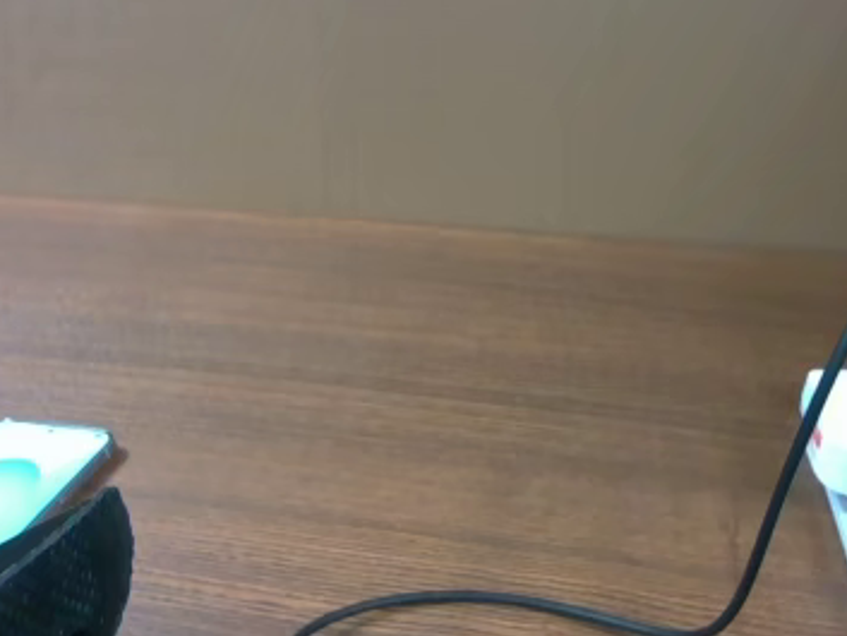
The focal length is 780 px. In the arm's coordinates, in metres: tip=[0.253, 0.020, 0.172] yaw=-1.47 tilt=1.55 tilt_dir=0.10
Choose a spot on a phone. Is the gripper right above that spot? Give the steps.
Phone: pixel (22, 464)
Spot straight below the gripper: below the picture
Offset right in the picture ≈ -0.225 m
Offset up in the picture ≈ 0.215 m
Picture right, in the arm's axes = (cos(yaw), sin(yaw)) = (cos(-1.47), sin(-1.47)) = (0.101, -0.995)
Picture up, in the arm's axes = (-sin(yaw), cos(yaw)) = (0.995, 0.101)
Move = offset right × picture right + offset up × picture up = -0.225 × (0.101, -0.995) + 0.215 × (0.995, 0.101) = (0.191, 0.246) m
Target = tip + move = (0.253, 0.020) + (0.191, 0.246) = (0.444, 0.266) m
Length of the move = √(0.191² + 0.246²) = 0.311 m
Lined up (within 0.02 m)? 0.311 ≥ 0.02, so no
